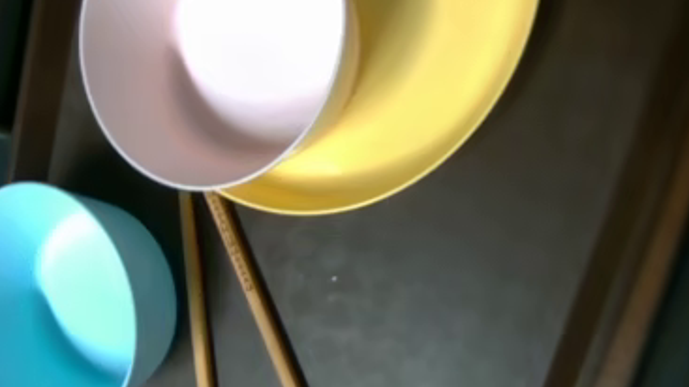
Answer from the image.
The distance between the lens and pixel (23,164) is 0.328 meters.
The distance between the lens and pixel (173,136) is 0.269 meters.
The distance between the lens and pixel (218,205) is 0.287 meters.
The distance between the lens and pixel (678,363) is 0.221 meters.
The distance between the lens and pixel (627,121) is 0.227 meters.
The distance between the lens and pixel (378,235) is 0.262 meters.
